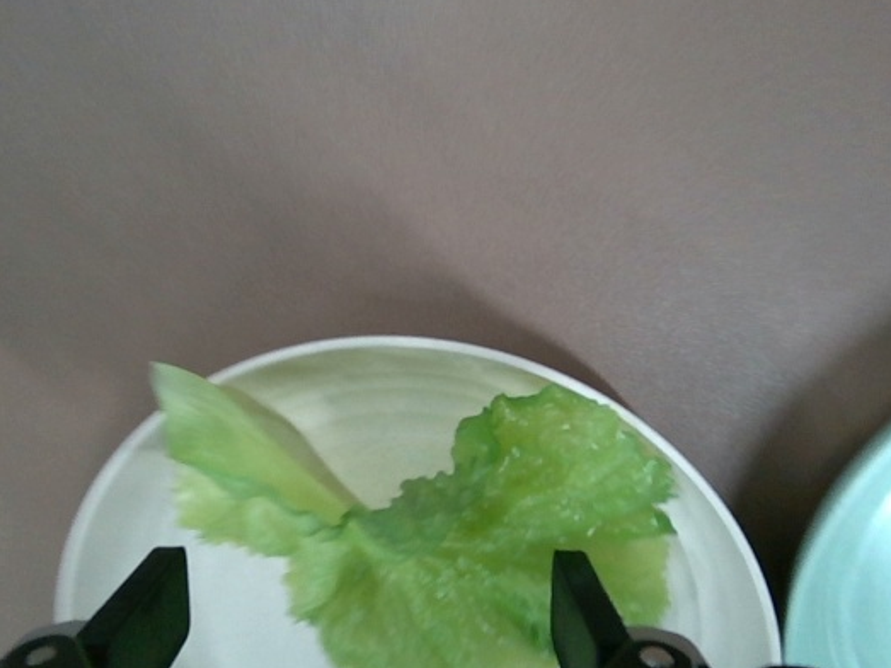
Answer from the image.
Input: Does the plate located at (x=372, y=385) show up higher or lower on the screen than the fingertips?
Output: The plate located at (x=372, y=385) is higher in the photo.
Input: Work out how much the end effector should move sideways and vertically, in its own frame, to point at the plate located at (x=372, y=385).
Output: It's 0.001 m left and 0.046 m up in the gripper's frame.
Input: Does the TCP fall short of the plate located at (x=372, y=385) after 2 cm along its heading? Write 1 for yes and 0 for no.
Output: 1
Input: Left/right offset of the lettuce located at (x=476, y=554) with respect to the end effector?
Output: That's 0.027 m right.
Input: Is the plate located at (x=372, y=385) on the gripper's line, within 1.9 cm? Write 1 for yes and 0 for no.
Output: 0
